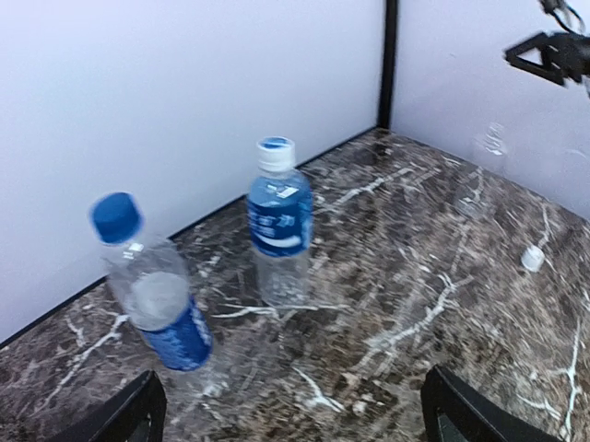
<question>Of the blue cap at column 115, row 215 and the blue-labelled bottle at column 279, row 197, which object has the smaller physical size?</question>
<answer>blue cap</answer>
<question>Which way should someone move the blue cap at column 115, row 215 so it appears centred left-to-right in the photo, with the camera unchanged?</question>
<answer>right</answer>
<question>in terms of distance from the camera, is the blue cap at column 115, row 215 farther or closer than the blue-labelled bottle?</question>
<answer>closer</answer>
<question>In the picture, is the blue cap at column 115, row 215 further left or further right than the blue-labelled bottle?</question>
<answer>left</answer>
